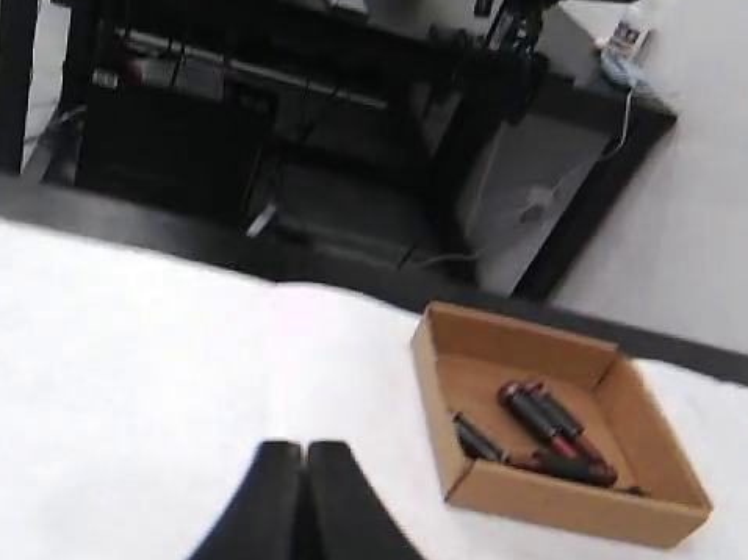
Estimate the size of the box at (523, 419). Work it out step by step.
Physical size ≈ 17.0 cm
Opposite edges: (422, 398), (684, 454)
Size in the image = √((684 - 422)² + (454 - 398)²) = 268 px
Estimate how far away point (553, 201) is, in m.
1.67
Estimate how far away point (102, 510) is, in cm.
38.8
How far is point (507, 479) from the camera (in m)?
0.43
